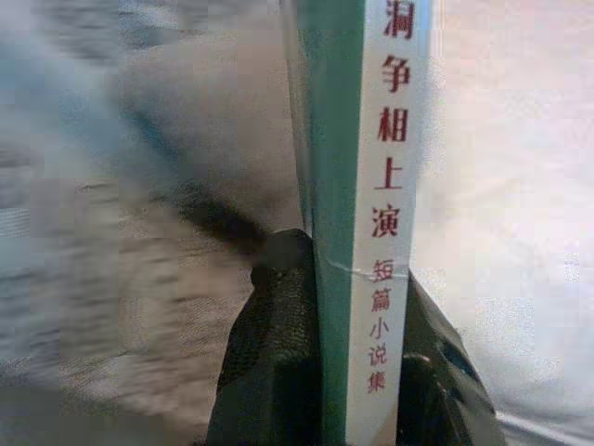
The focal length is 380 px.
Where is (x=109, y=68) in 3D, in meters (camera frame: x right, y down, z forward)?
(-0.124, -0.103, 0.241)

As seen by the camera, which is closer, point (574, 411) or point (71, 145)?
point (71, 145)

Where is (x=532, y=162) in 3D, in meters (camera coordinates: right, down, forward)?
(0.255, -0.072, 0.410)

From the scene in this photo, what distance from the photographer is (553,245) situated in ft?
1.080

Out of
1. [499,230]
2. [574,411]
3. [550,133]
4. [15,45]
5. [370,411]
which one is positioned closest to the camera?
[370,411]

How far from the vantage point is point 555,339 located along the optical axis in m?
0.289

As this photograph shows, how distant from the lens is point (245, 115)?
0.247m

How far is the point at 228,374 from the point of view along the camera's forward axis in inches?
2.37

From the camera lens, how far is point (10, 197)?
194mm

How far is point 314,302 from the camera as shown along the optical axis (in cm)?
6.6

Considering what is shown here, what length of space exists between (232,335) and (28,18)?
235 mm

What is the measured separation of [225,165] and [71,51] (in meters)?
0.112

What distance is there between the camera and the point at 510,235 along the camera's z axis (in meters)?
0.345

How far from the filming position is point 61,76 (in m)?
0.217

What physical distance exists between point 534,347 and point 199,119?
0.986ft

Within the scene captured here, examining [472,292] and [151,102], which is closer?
[151,102]

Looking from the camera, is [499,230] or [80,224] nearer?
[80,224]

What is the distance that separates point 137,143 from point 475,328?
0.295m

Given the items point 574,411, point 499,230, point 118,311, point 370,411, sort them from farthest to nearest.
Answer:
point 499,230 → point 574,411 → point 118,311 → point 370,411

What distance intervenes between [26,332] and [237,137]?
0.169m

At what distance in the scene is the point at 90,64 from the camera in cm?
23.1

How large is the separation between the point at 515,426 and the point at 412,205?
13.09 inches

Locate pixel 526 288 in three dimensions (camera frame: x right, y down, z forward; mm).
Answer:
(188, 51, 311)
